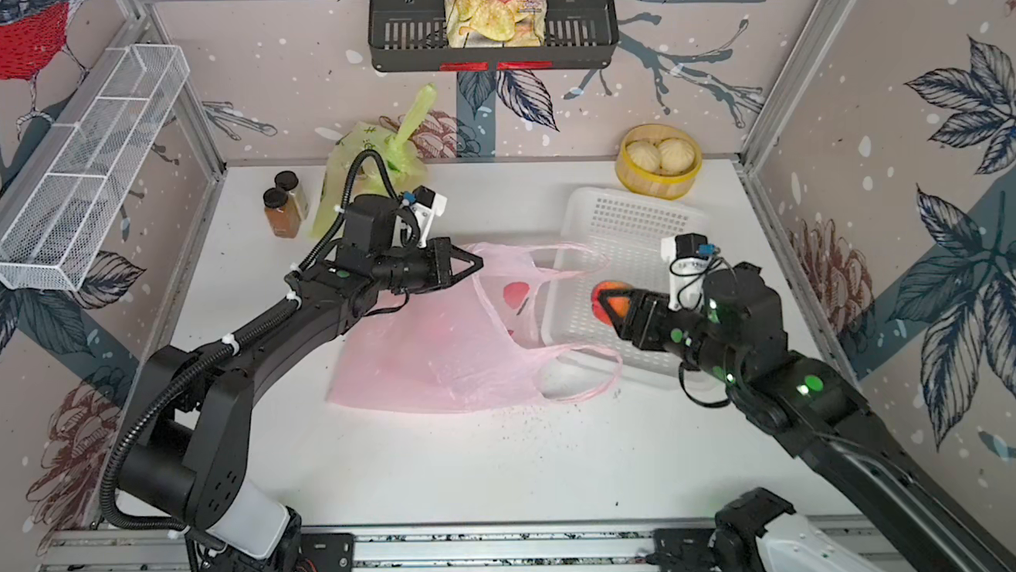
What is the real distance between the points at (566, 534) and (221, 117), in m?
1.007
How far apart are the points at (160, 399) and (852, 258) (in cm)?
106.1
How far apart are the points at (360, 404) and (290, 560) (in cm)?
24.2
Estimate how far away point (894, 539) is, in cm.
46.5
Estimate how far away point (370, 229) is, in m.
0.677
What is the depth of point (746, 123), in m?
1.232
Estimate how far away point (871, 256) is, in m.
0.939
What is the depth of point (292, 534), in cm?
66.2
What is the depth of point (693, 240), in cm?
66.0
